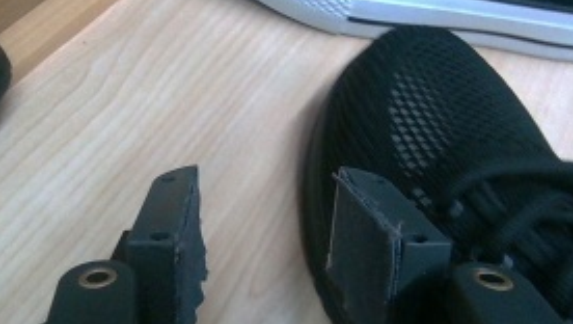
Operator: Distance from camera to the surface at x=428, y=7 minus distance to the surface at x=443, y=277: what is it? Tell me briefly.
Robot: Around 16.8cm, I think.
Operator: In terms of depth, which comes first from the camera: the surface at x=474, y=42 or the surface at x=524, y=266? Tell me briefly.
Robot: Pretty sure it's the surface at x=524, y=266.
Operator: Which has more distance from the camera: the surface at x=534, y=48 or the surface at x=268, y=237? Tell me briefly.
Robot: The surface at x=534, y=48.
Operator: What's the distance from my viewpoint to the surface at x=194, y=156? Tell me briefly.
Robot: Estimated at 20.8cm.
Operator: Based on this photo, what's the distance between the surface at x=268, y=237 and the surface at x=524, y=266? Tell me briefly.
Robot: Best guess: 10.0cm.
